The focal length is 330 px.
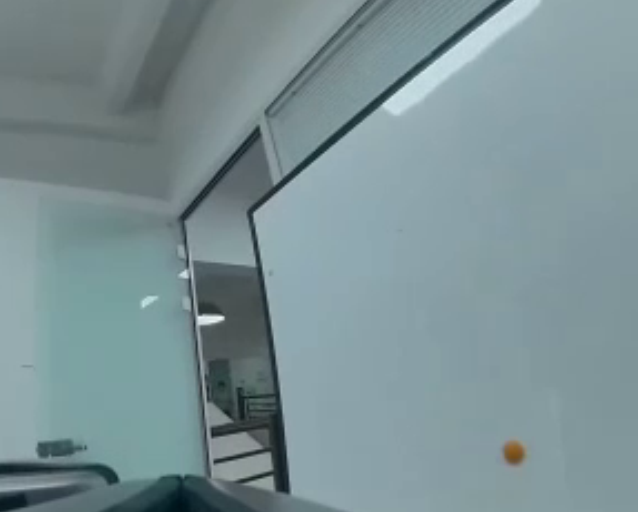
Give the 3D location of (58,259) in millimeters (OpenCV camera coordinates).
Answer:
(-1370, -26, 1442)

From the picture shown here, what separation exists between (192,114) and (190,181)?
1.556 ft

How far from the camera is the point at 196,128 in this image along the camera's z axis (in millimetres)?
2004

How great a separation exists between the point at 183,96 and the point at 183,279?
132.6 cm

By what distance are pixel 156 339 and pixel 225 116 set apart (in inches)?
51.60

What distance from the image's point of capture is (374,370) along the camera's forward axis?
658mm

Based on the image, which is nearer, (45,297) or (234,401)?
(45,297)

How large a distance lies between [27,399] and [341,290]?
5.150ft

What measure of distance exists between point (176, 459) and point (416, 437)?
5.060ft

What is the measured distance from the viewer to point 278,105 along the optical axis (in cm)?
151.0

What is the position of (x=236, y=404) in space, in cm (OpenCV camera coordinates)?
(-55.3, 109.4, 229.6)

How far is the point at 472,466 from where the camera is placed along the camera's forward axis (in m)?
0.501

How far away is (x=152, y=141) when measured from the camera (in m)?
2.378

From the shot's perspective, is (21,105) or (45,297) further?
(21,105)

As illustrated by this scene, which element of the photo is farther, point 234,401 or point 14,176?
point 234,401

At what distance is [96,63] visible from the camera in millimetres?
1986

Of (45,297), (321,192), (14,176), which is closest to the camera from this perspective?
(321,192)

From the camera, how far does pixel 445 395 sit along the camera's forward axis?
0.559m

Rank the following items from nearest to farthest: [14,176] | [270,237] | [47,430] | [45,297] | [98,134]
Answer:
1. [270,237]
2. [47,430]
3. [45,297]
4. [14,176]
5. [98,134]

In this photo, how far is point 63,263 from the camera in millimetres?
1451

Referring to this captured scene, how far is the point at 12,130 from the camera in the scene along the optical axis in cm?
159.9

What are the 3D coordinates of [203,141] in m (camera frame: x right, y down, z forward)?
(-0.645, -0.707, 1.921)

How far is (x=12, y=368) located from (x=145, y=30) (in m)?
2.192
